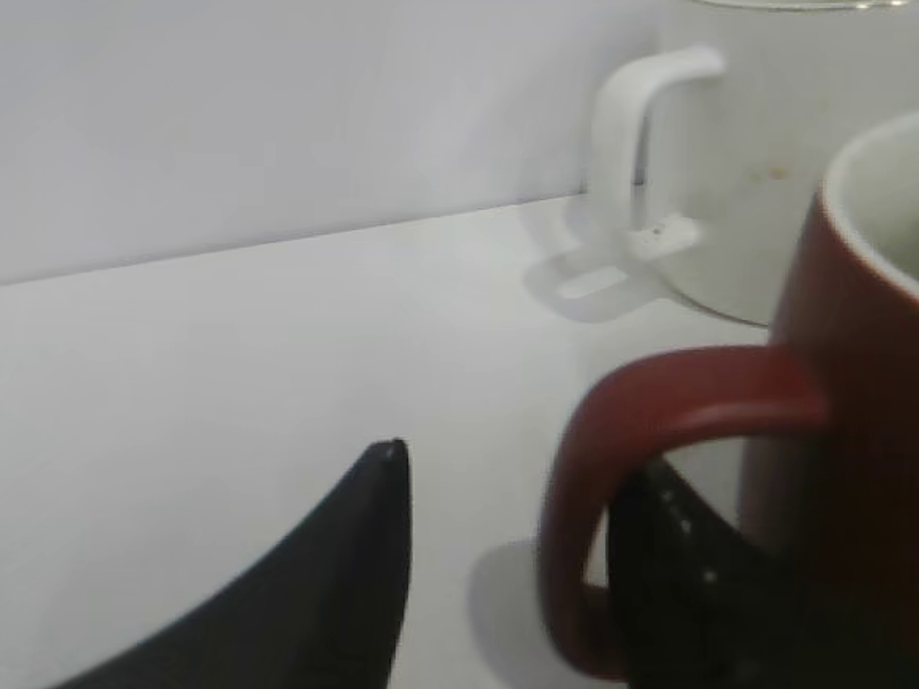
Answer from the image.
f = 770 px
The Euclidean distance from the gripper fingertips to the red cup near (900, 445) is 5.7 centimetres.
